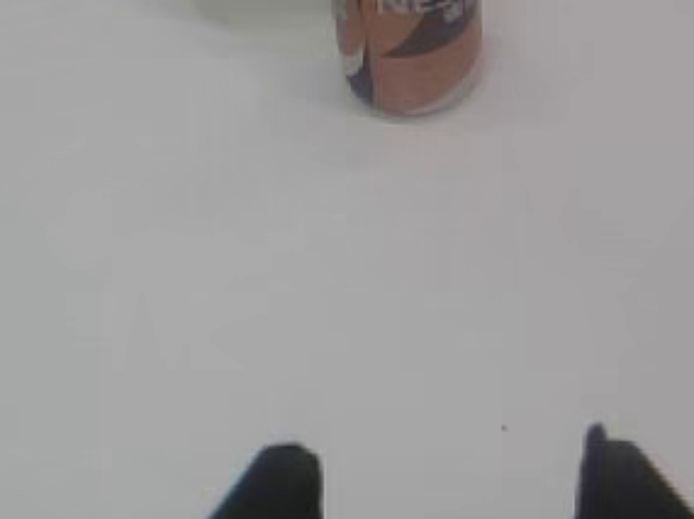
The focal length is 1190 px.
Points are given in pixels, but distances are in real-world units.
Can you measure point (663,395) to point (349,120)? Best guess: 17.0 cm.
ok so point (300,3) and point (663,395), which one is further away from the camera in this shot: I think point (300,3).
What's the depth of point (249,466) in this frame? About 38.3 cm.
